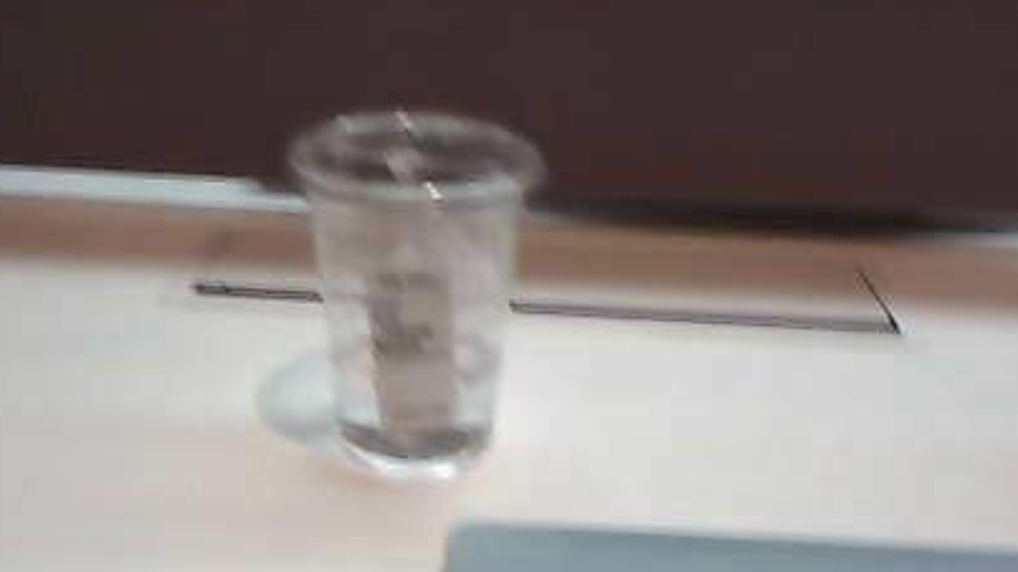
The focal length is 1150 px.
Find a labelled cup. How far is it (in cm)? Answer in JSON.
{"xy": [411, 287], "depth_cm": 41.5}
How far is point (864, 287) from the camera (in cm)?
65.9
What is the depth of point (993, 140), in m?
0.667
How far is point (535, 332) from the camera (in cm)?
59.1
